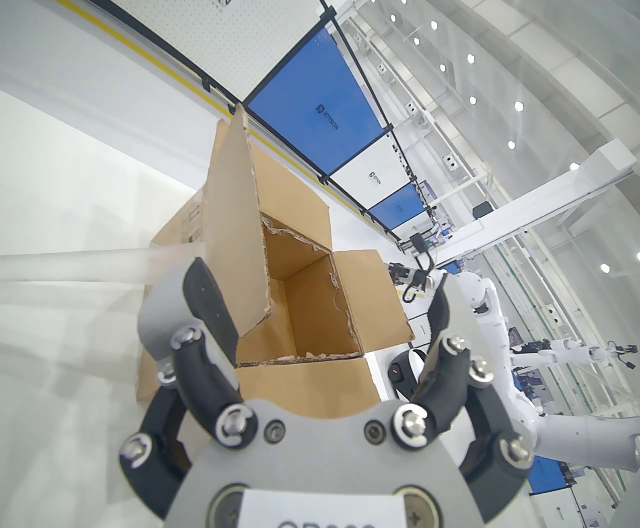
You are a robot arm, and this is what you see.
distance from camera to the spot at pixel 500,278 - 231.1 in.
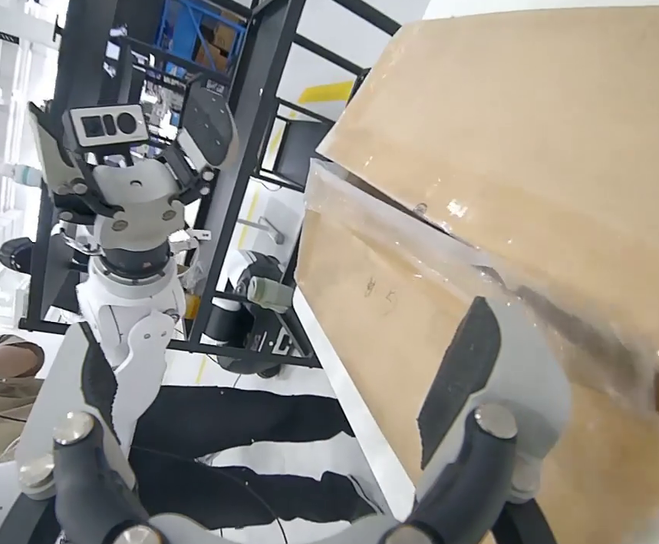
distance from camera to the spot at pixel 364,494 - 45.6 in.
